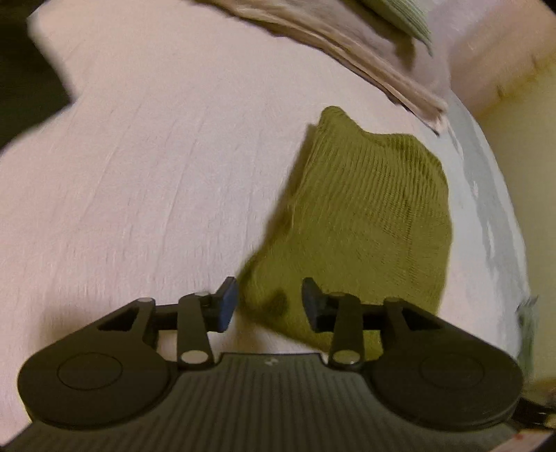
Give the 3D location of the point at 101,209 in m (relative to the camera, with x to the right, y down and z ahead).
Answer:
(-0.145, -0.017, 0.182)

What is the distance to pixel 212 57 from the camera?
30.6cm

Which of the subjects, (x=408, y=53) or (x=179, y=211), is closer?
(x=179, y=211)

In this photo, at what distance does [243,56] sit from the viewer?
33.5 cm

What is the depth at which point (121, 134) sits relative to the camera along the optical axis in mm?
211

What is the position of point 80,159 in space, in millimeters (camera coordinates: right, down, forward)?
(-181, -65, 184)

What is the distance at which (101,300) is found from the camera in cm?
15.8

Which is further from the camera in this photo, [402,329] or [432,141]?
[432,141]

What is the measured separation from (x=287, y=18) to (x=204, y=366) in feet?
1.739

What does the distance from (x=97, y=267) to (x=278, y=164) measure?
0.209m

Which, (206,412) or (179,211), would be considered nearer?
(206,412)

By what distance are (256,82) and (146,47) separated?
172mm

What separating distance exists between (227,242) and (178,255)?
0.044 m

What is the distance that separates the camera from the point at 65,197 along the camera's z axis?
0.167 metres

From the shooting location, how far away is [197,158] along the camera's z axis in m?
0.242

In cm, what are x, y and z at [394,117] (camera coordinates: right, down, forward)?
(25.0, -24.0, 48.1)

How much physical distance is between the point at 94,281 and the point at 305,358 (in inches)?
6.85

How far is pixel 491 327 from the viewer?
39.2 cm

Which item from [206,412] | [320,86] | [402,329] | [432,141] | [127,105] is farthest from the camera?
[432,141]

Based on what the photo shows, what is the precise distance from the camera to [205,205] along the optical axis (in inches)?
8.96

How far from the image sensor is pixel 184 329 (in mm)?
78

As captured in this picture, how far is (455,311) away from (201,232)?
15.30 inches

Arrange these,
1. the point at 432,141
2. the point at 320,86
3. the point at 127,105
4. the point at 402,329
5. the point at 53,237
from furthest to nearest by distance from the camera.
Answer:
1. the point at 432,141
2. the point at 320,86
3. the point at 127,105
4. the point at 53,237
5. the point at 402,329
